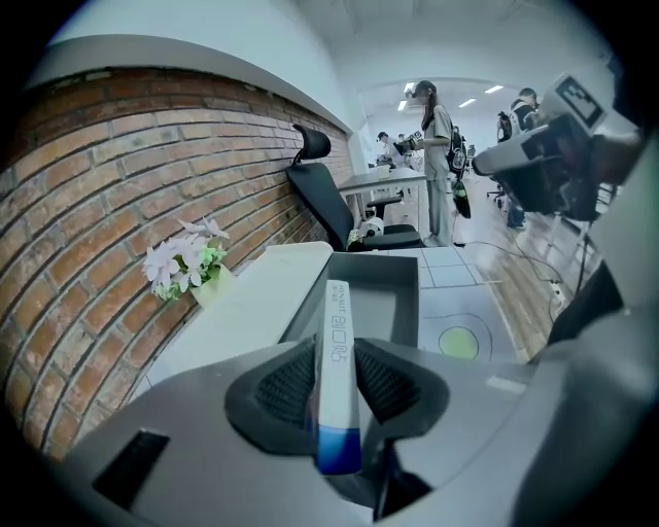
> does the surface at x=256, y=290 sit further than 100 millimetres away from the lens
yep
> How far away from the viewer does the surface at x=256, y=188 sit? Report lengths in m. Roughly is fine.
approximately 0.56 metres
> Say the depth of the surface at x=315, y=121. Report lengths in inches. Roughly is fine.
approximately 42 inches
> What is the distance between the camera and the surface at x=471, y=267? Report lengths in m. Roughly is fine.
approximately 0.22 metres
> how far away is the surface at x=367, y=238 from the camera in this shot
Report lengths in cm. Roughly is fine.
approximately 68 centimetres
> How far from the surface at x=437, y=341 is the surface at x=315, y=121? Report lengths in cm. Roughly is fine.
approximately 163 centimetres
